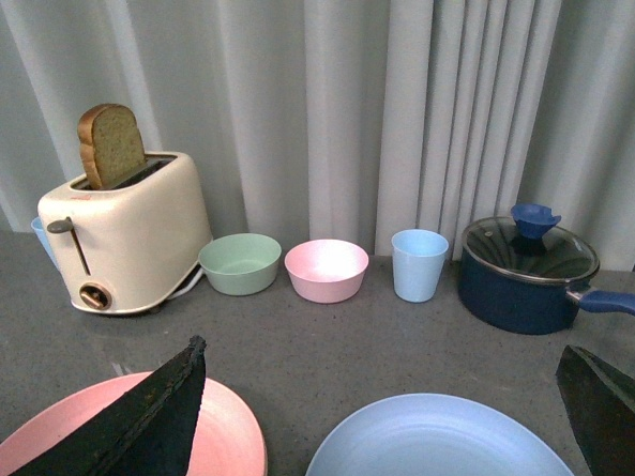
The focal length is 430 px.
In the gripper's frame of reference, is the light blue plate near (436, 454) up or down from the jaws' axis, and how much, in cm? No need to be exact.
down: 27

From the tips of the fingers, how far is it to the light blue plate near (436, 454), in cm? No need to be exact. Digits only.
32

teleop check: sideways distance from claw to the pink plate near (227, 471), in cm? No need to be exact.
left: 10

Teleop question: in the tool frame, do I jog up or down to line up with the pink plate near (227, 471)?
down

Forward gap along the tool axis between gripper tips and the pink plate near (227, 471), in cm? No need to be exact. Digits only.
14

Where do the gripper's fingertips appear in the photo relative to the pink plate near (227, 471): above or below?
above

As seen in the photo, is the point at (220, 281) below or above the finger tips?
above

